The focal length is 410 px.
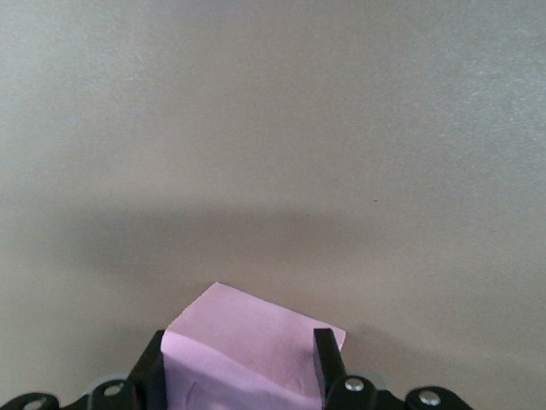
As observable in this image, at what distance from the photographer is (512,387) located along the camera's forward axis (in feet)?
0.550

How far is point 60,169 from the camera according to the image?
20.4 centimetres

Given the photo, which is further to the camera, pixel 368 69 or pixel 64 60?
pixel 64 60

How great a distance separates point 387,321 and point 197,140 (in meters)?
0.117

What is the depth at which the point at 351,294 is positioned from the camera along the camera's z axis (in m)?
0.178

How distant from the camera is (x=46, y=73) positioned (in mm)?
201

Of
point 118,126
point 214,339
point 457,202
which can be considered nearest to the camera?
point 214,339

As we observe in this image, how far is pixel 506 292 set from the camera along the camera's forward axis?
164 mm

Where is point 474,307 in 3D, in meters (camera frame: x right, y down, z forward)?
(0.083, 0.042, 0.167)

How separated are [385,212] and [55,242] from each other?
165 mm

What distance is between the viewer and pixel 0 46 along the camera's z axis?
0.205m

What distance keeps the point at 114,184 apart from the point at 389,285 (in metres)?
0.137

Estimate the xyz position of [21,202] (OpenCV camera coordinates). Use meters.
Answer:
(-0.132, -0.001, 0.212)

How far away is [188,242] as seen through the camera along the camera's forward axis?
193 millimetres

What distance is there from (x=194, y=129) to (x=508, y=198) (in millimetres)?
136

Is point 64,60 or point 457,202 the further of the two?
point 64,60

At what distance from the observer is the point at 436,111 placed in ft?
0.536

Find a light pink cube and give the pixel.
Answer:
[249, 360]
